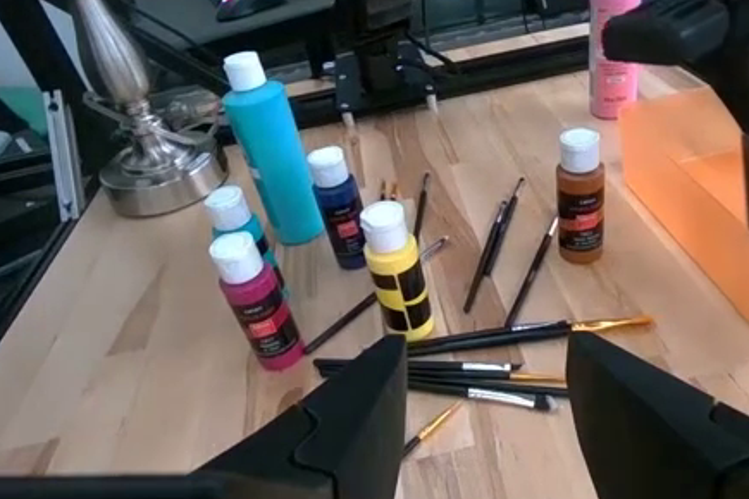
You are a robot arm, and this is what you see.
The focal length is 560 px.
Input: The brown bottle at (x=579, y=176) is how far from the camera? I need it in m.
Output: 0.385
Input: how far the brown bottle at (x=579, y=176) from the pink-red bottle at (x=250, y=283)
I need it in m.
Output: 0.228
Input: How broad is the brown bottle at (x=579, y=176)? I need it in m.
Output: 0.031
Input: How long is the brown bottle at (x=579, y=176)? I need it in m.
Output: 0.100
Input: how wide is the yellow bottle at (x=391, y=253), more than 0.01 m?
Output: Yes
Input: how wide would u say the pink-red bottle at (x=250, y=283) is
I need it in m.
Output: 0.031
